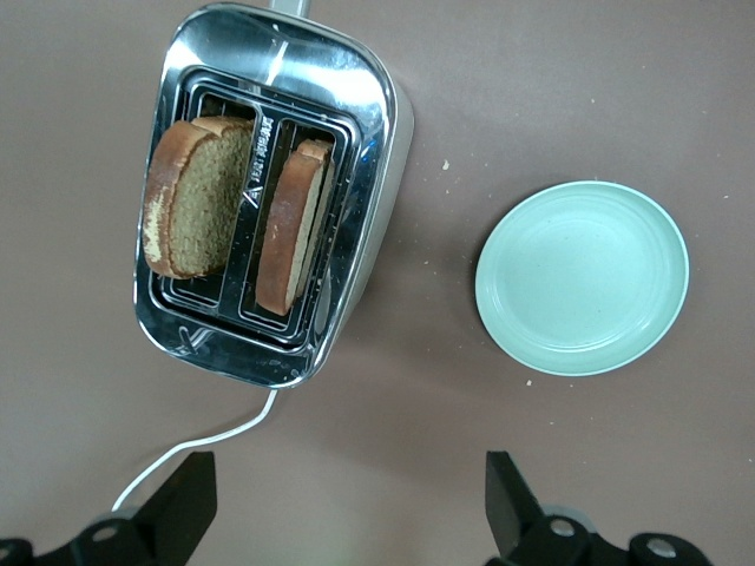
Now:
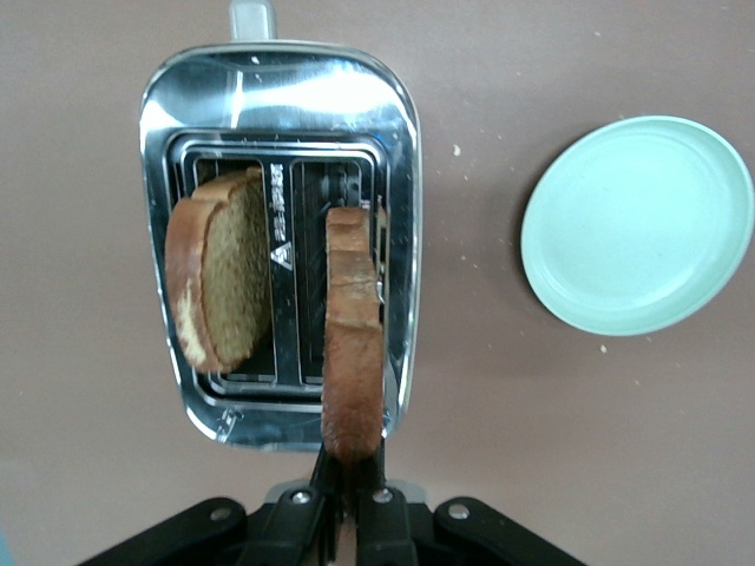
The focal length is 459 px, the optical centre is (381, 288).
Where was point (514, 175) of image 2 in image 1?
[490, 202]
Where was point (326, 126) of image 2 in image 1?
[317, 98]
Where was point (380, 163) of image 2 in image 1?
[354, 141]
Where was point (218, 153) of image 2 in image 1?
[224, 94]
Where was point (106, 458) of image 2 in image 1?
[56, 351]
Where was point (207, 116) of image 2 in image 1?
[223, 60]
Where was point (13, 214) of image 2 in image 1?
[42, 104]
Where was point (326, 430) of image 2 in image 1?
moved
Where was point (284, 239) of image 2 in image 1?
[258, 182]
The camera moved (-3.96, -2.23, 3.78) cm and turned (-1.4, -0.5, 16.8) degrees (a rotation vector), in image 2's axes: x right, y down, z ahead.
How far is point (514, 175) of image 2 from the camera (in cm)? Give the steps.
In image 1: (490, 202)
Lens distortion: small
With the camera's turn undone = (490, 202) rotated by (1.4, 0.5, -16.8) degrees = (463, 162)
Parallax in x = 463 - 514 = -51 px
Pixels from centre = 463 - 381 = 82 px
Depth = (focal length × move right - pixels from centre × move ahead) / parallax = (459 × (-3.96) - 82 × 3.78) / (-51) = (-1817.64 - 309.96) / (-51) = -2127.6 / (-51) = 41.7 cm
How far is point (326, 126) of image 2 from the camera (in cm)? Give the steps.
In image 1: (317, 98)
Lens distortion: small
With the camera's turn undone = (317, 98) rotated by (1.4, 0.5, -16.8) degrees = (266, 112)
Parallax in x = 266 - 326 = -60 px
Pixels from centre = 266 - 381 = -115 px
Depth = (focal length × move right - pixels from centre × move ahead) / parallax = (459 × (-3.96) - (-115) × 3.78) / (-60) = (-1817.64 - (-434.7)) / (-60) = -1382.94 / (-60) = 23.0 cm
